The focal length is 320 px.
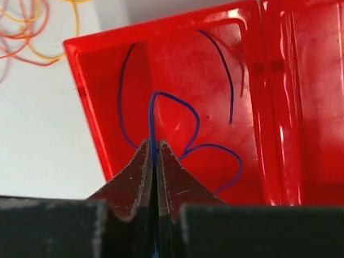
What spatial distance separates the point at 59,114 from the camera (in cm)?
32.8

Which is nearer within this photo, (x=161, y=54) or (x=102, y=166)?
(x=102, y=166)

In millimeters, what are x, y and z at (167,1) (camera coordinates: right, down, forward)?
(-3, -98, 239)

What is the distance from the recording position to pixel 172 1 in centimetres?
23.9

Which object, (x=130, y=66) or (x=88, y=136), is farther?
(x=88, y=136)

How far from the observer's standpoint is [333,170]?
24.7 centimetres

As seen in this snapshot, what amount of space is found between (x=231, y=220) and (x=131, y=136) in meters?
0.217

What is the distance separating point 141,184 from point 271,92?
0.097 m

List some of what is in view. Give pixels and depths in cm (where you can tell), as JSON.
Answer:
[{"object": "red tray", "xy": [89, 92], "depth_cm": 20.5}, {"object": "thin blue cable", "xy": [196, 117]}]

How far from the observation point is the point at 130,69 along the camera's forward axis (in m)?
0.247

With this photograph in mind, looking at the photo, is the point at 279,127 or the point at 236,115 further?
the point at 236,115

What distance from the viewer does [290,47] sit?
0.153 meters

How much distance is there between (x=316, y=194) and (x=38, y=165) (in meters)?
0.296

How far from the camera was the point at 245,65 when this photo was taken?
23.6 cm

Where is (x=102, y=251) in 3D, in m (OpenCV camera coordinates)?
(-0.008, 0.014, 0.037)

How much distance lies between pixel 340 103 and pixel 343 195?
0.231 feet

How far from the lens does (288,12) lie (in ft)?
0.467

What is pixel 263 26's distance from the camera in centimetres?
14.8
